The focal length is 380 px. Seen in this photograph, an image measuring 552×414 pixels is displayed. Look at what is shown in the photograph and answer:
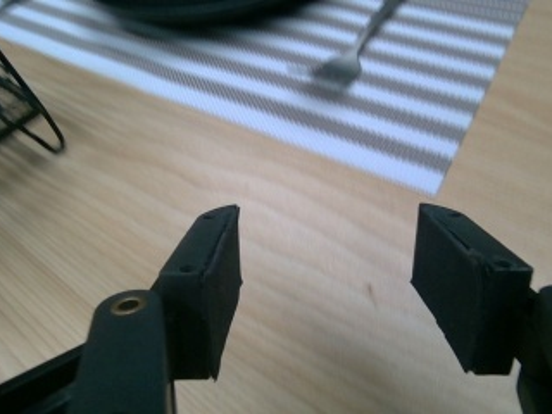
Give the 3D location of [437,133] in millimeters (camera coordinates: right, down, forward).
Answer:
(83, -38, 188)

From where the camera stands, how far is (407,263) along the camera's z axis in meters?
0.153

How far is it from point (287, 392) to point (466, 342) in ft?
0.257

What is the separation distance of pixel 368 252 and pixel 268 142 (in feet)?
0.264

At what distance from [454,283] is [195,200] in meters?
0.132

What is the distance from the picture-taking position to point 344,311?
0.476 ft

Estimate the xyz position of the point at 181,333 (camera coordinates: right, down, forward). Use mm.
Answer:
(-18, 24, 72)

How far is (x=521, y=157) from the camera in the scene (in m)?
0.174

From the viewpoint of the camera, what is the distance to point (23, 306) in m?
0.164

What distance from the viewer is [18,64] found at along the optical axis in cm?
27.1

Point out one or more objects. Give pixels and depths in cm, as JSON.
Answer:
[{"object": "fork", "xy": [356, 47], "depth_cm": 23.5}, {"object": "placemat", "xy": [416, 111], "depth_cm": 19.8}]

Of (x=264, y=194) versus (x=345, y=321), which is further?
(x=264, y=194)

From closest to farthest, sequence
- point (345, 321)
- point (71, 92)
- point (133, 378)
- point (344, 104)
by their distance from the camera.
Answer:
point (133, 378), point (345, 321), point (344, 104), point (71, 92)

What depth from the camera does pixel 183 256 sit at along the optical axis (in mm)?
76

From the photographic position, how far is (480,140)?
0.600 feet

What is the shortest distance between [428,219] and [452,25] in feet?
0.685

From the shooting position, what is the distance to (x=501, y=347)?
0.230 feet

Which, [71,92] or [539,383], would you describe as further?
[71,92]
